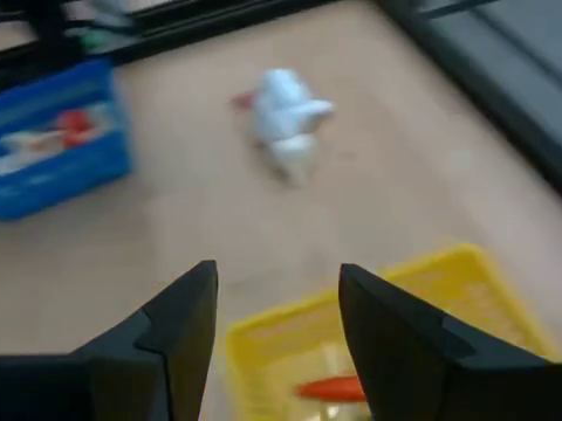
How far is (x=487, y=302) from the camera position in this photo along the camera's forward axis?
0.706 ft

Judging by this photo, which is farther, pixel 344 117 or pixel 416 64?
pixel 416 64

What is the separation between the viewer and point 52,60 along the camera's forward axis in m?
0.397

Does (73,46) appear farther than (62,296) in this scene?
Yes

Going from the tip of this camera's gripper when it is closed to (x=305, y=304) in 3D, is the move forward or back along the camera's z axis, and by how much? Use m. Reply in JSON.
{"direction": "forward", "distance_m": 0.095}

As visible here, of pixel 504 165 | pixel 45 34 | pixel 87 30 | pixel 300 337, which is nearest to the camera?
pixel 300 337

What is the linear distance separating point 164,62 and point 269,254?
27.5 cm

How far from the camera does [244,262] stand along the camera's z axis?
0.281 m

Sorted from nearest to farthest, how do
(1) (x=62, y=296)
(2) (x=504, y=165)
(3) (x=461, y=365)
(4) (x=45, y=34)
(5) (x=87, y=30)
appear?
(3) (x=461, y=365)
(1) (x=62, y=296)
(2) (x=504, y=165)
(4) (x=45, y=34)
(5) (x=87, y=30)

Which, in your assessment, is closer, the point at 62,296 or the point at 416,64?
the point at 62,296

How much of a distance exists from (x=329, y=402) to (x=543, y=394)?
0.200 metres

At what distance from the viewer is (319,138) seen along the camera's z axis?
1.125 ft

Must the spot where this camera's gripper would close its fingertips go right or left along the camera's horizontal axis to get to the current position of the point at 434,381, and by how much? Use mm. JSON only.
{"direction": "right", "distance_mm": 25}

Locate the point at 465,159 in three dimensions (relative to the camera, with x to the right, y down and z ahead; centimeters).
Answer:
(14.7, -4.1, 31.9)

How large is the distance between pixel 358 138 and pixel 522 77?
157.2cm

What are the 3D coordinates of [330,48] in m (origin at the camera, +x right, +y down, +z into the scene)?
(0.052, -0.173, 0.413)

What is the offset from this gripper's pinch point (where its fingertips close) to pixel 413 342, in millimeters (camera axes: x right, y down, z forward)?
(24, 5, -39)

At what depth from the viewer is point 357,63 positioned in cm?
39.6

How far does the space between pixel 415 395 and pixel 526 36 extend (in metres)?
2.064

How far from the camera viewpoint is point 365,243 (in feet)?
0.932

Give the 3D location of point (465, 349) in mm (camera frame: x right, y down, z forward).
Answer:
(30, 23, 64)

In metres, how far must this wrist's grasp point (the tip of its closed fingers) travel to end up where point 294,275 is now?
0.166

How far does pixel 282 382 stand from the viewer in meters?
0.231

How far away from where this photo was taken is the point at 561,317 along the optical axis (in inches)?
9.78

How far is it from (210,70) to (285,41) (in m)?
0.091

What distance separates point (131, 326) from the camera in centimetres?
6.5

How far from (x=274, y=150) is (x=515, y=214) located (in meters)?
0.183
